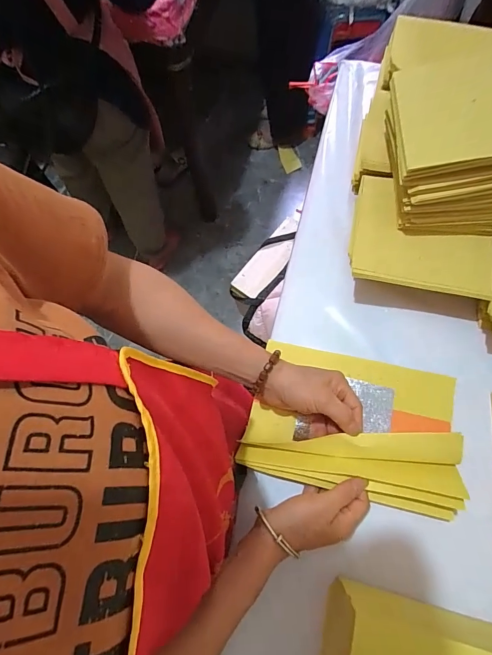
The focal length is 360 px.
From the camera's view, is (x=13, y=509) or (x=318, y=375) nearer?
(x=13, y=509)

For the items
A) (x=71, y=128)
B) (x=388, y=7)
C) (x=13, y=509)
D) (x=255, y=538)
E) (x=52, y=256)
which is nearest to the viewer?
(x=13, y=509)

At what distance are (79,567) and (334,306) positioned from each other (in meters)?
0.391

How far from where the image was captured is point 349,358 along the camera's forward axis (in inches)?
17.40

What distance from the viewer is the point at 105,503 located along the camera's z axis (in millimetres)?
155

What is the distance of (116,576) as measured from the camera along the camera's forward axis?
153 mm

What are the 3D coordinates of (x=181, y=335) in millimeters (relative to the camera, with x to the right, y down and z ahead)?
(-61, 8, 353)

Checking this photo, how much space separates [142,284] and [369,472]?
288mm

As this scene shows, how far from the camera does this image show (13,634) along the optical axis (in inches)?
4.95

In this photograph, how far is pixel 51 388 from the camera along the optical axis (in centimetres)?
15.5

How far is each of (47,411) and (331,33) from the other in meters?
1.817

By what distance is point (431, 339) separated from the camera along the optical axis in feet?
1.464

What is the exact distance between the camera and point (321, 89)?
3.280 ft

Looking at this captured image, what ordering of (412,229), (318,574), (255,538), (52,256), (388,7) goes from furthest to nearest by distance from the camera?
(388,7) > (412,229) > (318,574) > (255,538) > (52,256)

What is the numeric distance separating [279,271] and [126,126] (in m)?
0.559

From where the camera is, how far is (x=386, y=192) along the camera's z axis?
0.464 m

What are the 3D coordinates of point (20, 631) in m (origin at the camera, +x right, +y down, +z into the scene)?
(-0.077, 0.105, 0.127)

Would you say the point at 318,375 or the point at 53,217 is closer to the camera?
the point at 53,217

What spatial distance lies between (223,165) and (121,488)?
1847mm

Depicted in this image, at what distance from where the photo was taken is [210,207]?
66.91 inches

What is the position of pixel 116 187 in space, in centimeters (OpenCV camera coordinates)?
(-36.9, -40.4, 107.9)

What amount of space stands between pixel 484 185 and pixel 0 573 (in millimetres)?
457
